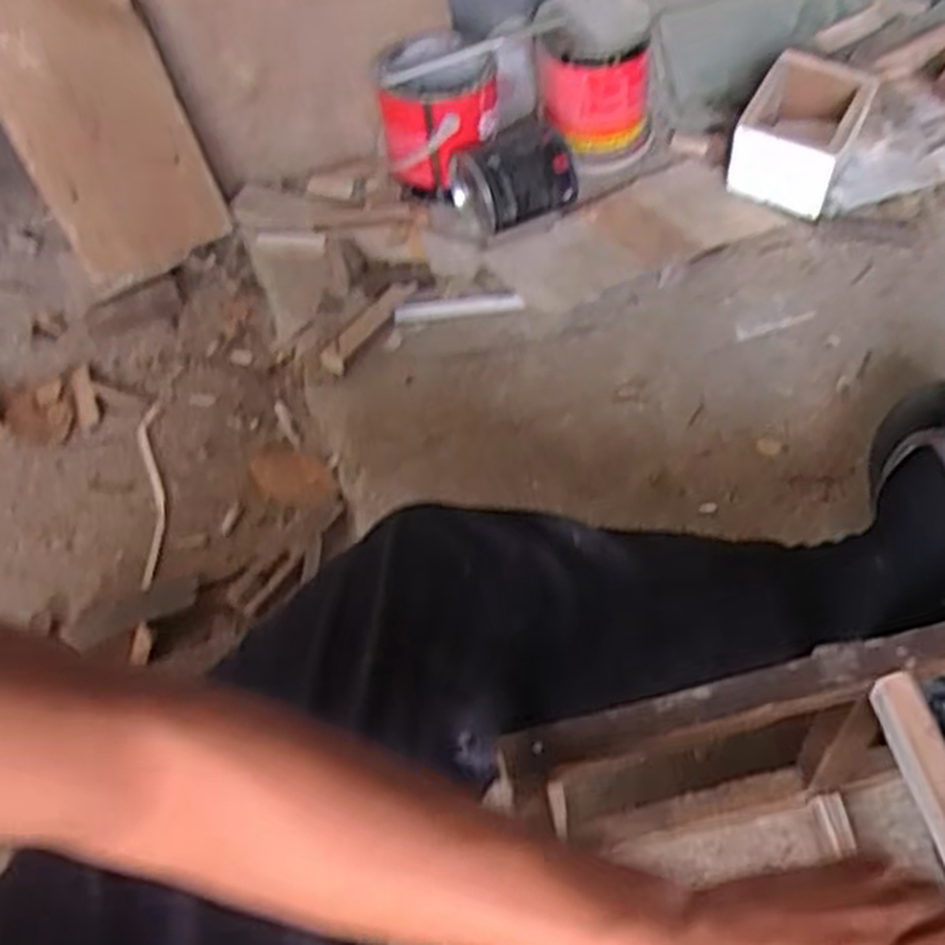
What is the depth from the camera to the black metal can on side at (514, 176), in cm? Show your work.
Edge pixels: (454, 206), (568, 149)
Actual size across the line of sight ≈ 15.7 cm
Size in the image = √((568 - 454)² + (206 - 149)²) = 127 px
Focal length ≈ 960 px
Depth = focal length × actual size / size in the image = 960 × 15.7 / 127 = 118.7 cm
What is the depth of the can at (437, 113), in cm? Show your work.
Edge pixels: (437, 31), (437, 195)
Actual size across the line of sight ≈ 20.6 cm
Size in the image = 195 - 31 = 164 px
Depth = focal length × actual size / size in the image = 960 × 20.6 / 164 = 120.6 cm
